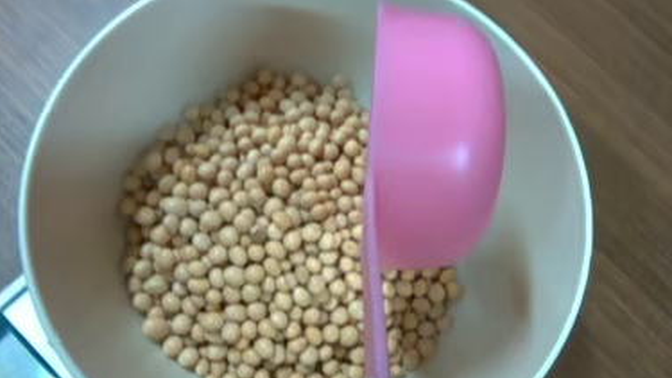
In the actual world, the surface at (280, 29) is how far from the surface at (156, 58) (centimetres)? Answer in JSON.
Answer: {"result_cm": 4.6}
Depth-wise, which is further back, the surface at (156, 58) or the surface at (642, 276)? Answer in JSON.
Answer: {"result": "surface at (642, 276)"}
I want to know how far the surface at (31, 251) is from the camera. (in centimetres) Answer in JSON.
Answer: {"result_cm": 16.0}
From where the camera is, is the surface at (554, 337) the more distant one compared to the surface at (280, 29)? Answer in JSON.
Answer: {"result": false}
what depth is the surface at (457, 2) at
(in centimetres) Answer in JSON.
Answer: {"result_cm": 20.0}
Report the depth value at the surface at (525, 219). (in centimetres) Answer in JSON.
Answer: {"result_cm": 20.4}
